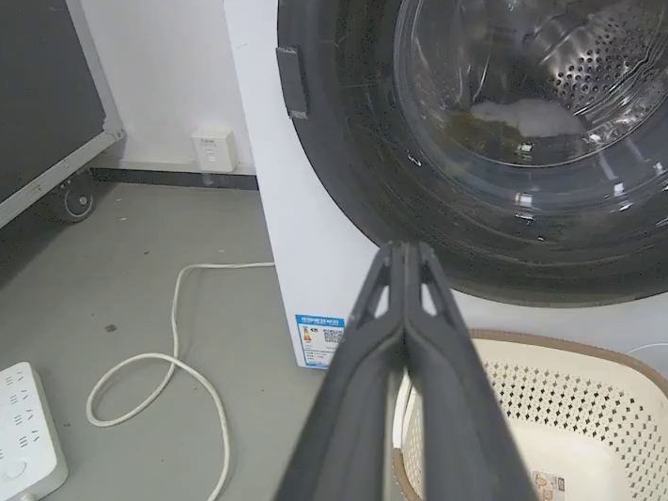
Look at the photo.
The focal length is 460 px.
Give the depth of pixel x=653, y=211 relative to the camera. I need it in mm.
394 millimetres from the camera.
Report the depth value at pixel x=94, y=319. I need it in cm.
Estimated at 91.8 centimetres.
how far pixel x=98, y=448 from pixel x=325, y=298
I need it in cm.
My estimate is 38.7 centimetres.
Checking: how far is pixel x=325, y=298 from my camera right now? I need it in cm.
Estimated at 61.3 centimetres.
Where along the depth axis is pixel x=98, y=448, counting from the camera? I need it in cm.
Roughly 69.9 centimetres.
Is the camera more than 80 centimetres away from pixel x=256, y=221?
Yes
